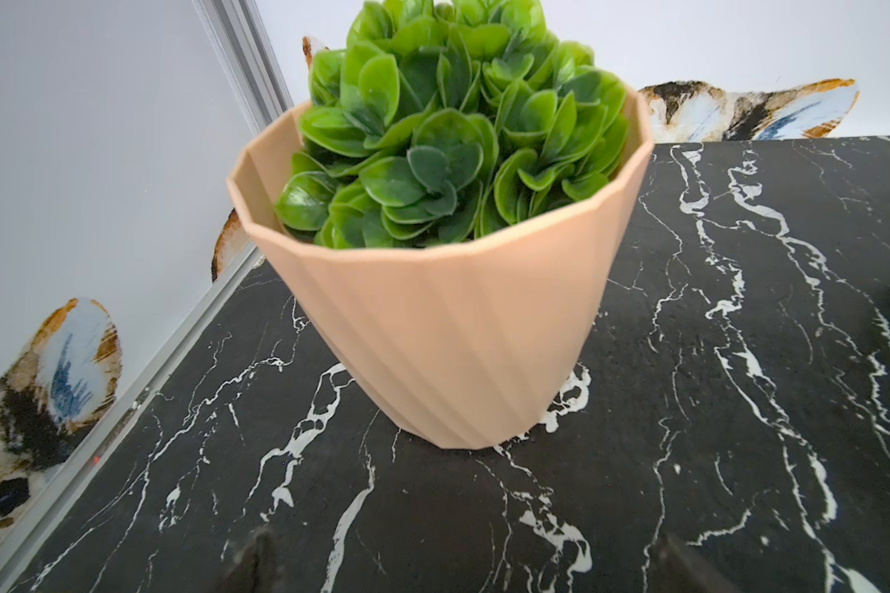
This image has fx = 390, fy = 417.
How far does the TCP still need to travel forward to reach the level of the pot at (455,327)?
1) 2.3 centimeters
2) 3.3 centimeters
2
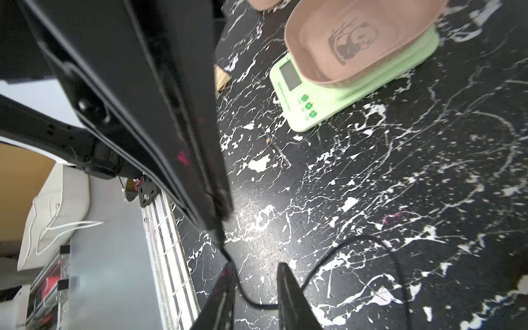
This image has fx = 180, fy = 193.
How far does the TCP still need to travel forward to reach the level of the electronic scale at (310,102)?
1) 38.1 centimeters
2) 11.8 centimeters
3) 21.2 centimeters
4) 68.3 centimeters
3
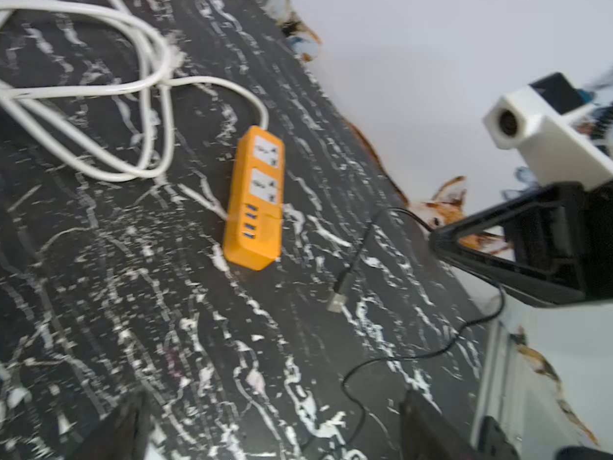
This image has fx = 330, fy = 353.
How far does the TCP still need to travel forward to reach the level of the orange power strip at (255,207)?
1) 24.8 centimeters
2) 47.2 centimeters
1
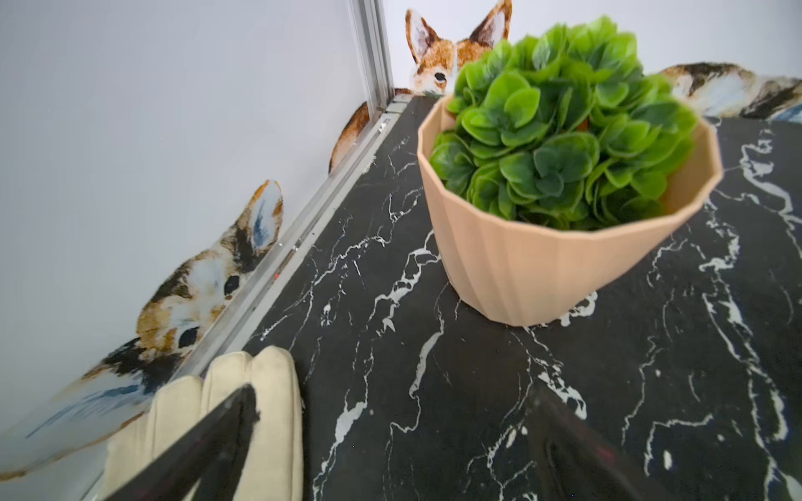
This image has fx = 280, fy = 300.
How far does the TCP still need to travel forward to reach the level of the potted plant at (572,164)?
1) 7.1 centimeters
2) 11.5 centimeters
1
